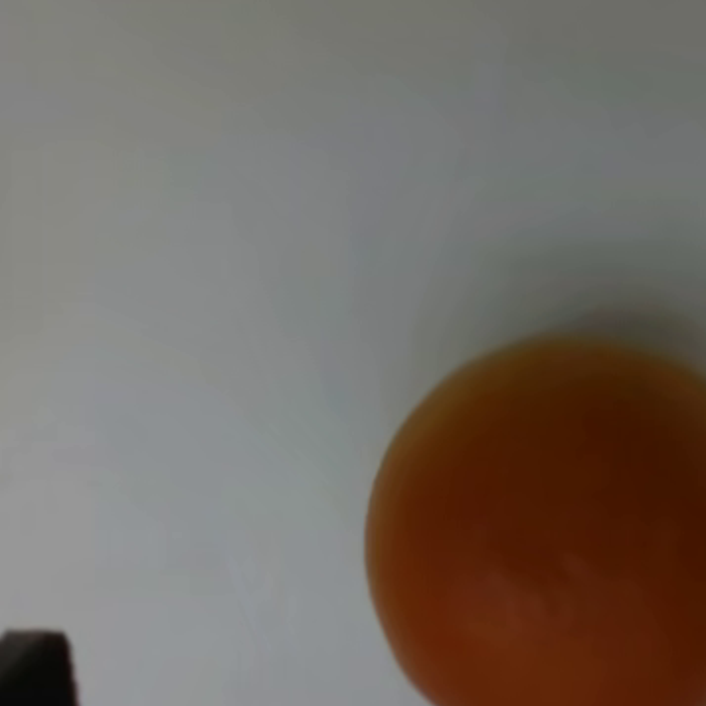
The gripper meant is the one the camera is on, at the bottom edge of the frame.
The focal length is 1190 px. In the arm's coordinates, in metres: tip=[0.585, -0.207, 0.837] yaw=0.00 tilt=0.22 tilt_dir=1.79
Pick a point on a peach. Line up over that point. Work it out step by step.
Peach: pixel (572, 538)
Going straight down, the gripper lands at: (522, 513)
Error right in the picture ≈ 0.008 m
Error up in the picture ≈ -0.004 m
Picture right, in the arm's axes = (cos(yaw), sin(yaw)) = (cos(0.00), sin(0.00)) = (1.000, 0.000)
Picture up, in the arm's axes = (-sin(yaw), cos(yaw)) = (0.000, 1.000)
Move = error right × picture right + error up × picture up = 0.008 × (1.000, 0.000) + (-0.004) × (0.000, 1.000) = (0.008, -0.004) m
New position = tip + move = (0.585, -0.207) + (0.008, -0.004) = (0.593, -0.211) m
Distance to move = √(0.008² + (-0.004)²) = 0.009 m
Already lined up (within 0.02 m)? 0.009 < 0.02, so yes
